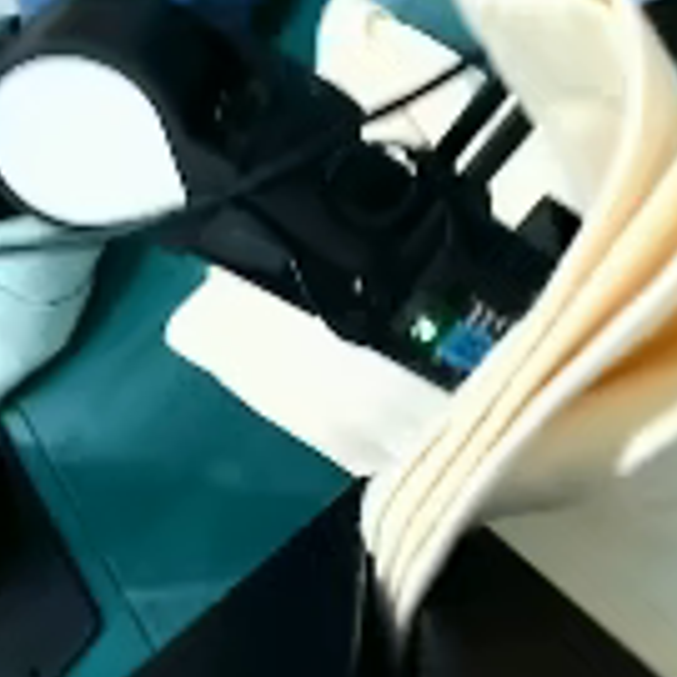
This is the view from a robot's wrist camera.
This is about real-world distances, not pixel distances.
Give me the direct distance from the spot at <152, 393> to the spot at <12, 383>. about 11.9 centimetres
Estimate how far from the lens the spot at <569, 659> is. about 11.0 centimetres
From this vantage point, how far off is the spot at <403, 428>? about 51.2 centimetres
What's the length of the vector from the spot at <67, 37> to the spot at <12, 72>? about 2.2 centimetres
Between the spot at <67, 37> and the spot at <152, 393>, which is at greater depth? the spot at <152, 393>
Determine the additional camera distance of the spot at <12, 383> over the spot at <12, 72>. about 35.7 centimetres
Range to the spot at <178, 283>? about 64.0 centimetres
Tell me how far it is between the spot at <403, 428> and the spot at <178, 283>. about 18.8 centimetres
